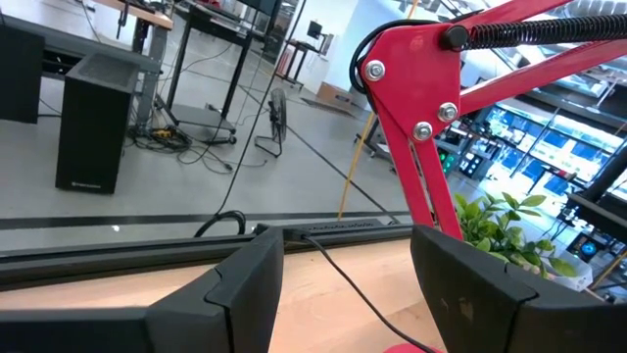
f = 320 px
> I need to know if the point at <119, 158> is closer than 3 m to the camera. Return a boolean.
True
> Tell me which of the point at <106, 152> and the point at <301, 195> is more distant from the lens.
Farther: the point at <301, 195>
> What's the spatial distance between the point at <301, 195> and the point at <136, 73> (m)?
Straight line: 1.36 m.
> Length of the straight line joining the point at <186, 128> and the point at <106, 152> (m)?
Somewhere around 1.25 m.
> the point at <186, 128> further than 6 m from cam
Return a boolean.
False
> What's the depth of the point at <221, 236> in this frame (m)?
Depth: 0.32 m.
